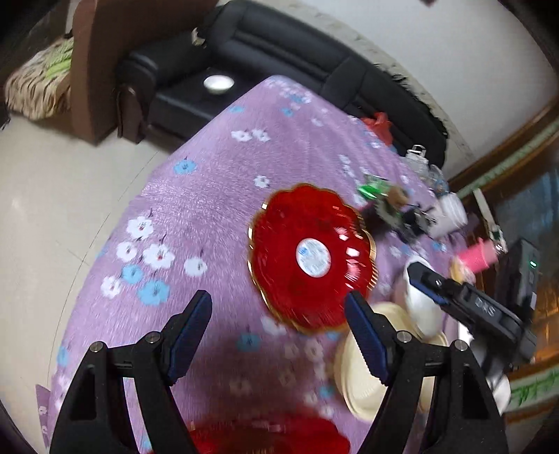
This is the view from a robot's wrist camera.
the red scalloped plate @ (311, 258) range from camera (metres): 0.242
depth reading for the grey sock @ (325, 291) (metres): not in this picture
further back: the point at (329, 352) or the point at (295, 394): point at (329, 352)
